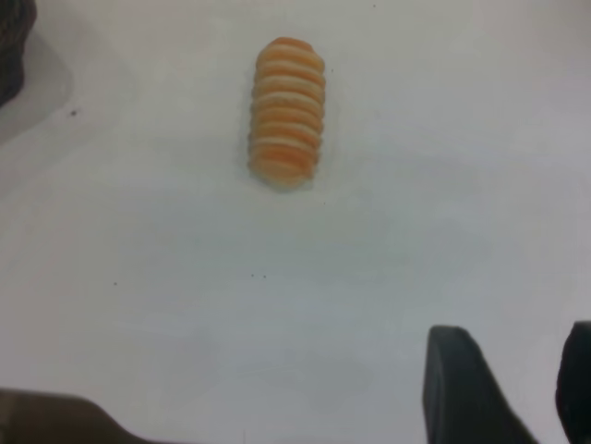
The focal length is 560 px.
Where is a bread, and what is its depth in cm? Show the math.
Pixel: (287, 111)
Opposite edges: (251, 110), (323, 115)
Apparent span = √((323 - 251)² + (115 - 110)²) = 72 px
True span ≈ 6.1 cm
Depth = focal length × true span / apparent span = 560 × 6.1 / 72 = 47.4 cm
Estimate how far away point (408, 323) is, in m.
0.43
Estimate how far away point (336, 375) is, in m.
0.41
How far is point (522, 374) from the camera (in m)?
0.42
